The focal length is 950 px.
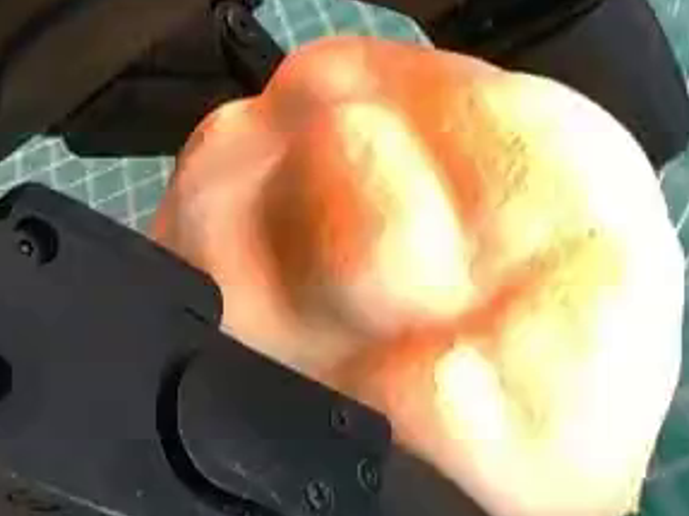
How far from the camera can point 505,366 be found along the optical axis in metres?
0.103

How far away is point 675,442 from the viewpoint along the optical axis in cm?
14.6

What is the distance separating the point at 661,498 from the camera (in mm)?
142

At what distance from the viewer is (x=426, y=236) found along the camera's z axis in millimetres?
105

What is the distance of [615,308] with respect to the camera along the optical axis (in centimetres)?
10.3

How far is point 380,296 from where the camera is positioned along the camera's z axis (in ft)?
0.344
